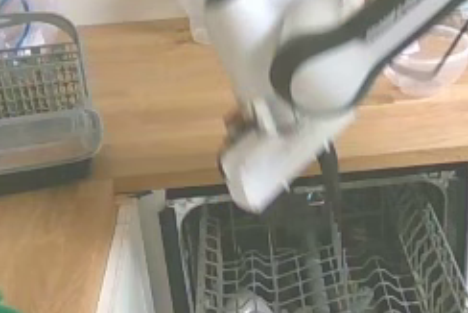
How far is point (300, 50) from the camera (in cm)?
73.8
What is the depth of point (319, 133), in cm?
94.3
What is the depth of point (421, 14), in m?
0.71
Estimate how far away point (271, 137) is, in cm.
89.0
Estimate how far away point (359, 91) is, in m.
0.75
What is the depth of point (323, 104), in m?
0.75
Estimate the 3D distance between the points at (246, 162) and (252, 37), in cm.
15.1
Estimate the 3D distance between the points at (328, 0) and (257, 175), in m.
0.23
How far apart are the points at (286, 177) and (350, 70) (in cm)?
23.5
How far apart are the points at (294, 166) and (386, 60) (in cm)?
24.4
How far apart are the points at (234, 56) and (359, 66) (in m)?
0.16
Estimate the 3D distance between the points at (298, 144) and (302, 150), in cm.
1.1
